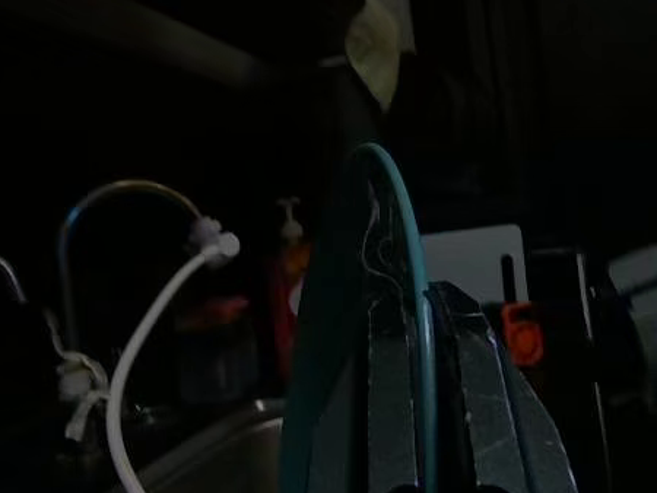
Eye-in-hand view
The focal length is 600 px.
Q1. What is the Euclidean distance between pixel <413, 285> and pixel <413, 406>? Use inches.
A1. The straight-line distance between pixel <413, 285> and pixel <413, 406> is 0.9 inches.

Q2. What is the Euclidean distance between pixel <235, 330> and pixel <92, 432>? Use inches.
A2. The straight-line distance between pixel <235, 330> and pixel <92, 432> is 9.0 inches.

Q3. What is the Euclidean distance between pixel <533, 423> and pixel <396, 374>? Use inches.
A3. The straight-line distance between pixel <533, 423> and pixel <396, 374> is 0.7 inches.

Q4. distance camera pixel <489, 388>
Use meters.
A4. Seen from the camera, pixel <489, 388> lies at a depth of 0.073 meters.

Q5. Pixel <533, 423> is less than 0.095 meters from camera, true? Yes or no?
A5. yes

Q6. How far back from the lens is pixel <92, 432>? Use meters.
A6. The camera sees pixel <92, 432> at a depth of 0.567 meters.

